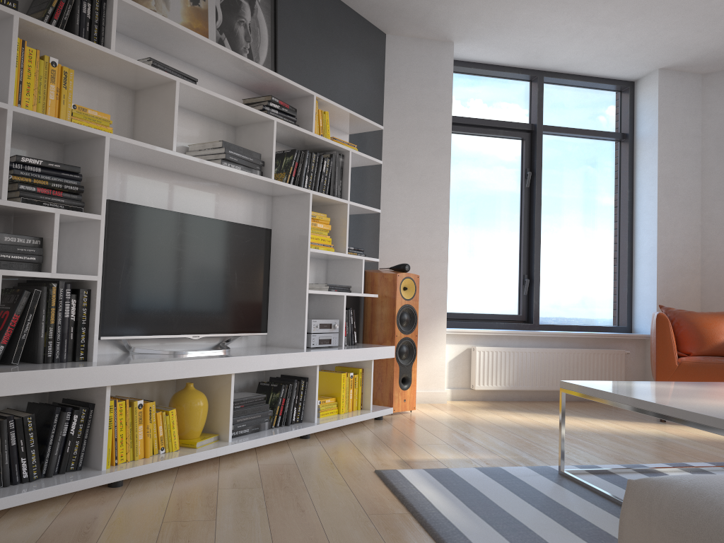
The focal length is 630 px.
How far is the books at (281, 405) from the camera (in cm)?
356.5
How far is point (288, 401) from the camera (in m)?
3.583
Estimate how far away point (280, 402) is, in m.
3.498
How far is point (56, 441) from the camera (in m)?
2.427
